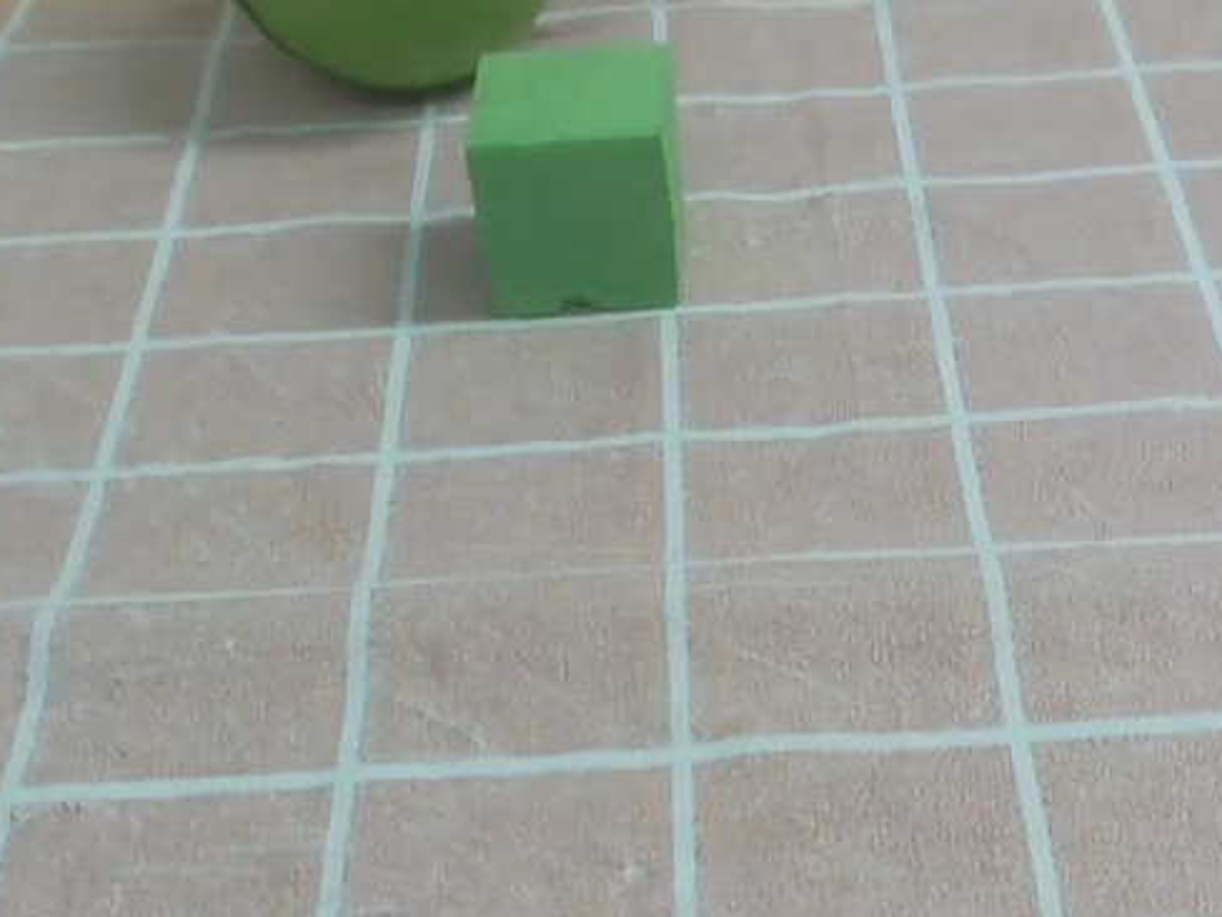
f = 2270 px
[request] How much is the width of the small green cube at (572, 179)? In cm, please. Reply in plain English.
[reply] The real-world width of the small green cube at (572, 179) is close to 4 cm.
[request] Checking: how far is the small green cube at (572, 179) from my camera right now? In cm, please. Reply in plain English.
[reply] Seen from the camera, the small green cube at (572, 179) lies at a depth of 40 cm.
